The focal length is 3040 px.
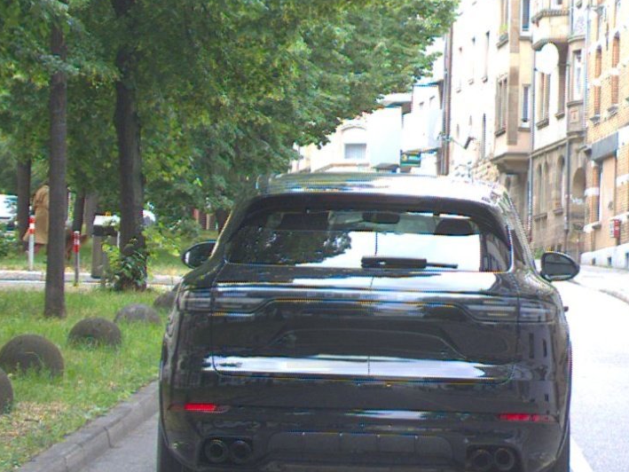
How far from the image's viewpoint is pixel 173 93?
38921mm

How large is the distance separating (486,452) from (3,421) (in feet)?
17.5

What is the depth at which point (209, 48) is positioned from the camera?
1509 inches

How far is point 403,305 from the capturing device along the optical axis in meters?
13.4

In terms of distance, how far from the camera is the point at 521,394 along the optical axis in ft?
43.9

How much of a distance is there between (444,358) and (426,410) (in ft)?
0.99

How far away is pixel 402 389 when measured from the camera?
13.4 m

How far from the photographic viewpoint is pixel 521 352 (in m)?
13.4

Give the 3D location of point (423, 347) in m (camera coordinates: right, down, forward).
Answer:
(0.48, 0.49, 13.45)

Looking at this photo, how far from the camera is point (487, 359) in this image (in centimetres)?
1346

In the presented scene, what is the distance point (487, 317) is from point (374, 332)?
1.66ft

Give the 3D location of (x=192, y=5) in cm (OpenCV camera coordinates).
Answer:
(-155, -290, 3859)

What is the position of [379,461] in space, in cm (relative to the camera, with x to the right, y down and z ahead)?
(28, 99, 1336)

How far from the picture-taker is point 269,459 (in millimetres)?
14125

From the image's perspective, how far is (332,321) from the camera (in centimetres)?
1341
